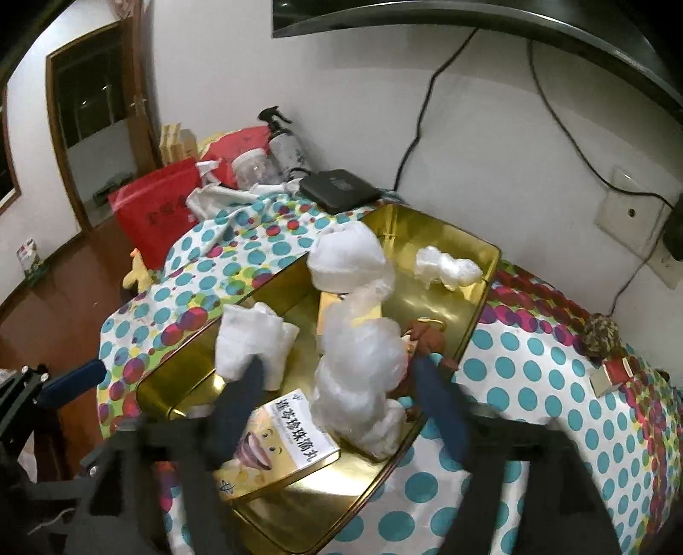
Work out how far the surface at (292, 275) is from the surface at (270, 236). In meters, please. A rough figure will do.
Straight line: 0.15 meters.
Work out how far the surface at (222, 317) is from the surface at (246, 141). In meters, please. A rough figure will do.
Straight line: 0.49 meters.
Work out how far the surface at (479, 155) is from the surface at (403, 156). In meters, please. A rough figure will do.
Straight line: 0.13 meters.
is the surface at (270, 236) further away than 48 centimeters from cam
No.
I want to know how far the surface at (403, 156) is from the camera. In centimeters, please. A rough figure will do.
Close to 38 centimeters.
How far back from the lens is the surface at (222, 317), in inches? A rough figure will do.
It's 7 inches away.
